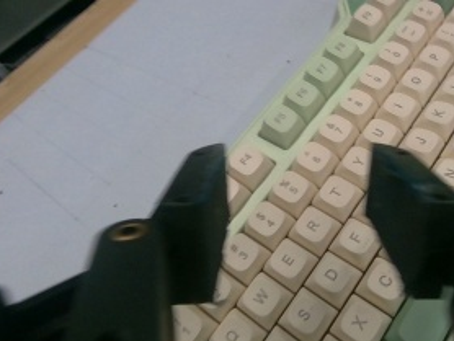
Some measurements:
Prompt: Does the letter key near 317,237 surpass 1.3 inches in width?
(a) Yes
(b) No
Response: b

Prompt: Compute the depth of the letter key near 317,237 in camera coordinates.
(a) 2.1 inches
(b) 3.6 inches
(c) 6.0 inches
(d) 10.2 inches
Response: c

